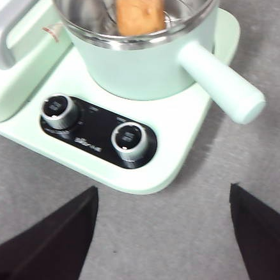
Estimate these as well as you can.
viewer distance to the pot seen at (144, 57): 251 mm.
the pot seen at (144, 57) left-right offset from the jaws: 16 mm left.
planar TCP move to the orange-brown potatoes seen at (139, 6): 22 mm left, 79 mm up.
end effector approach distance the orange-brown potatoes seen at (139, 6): 181 mm.
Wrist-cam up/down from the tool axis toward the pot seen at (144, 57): Up.
